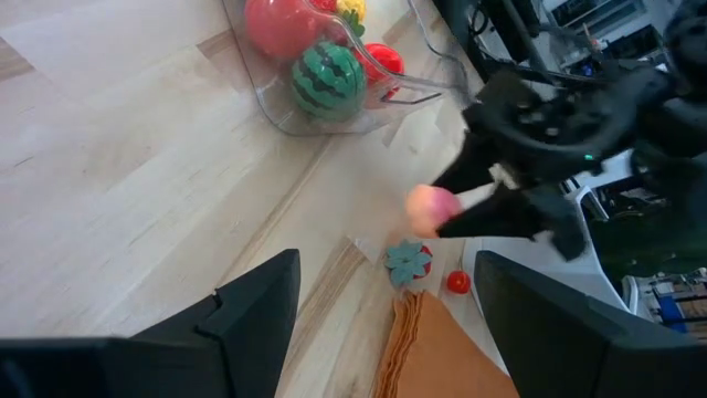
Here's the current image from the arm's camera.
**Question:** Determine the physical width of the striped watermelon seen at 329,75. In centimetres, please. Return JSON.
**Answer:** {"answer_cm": 5.4}

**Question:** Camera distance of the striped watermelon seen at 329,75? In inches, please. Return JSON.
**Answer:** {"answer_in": 10.0}

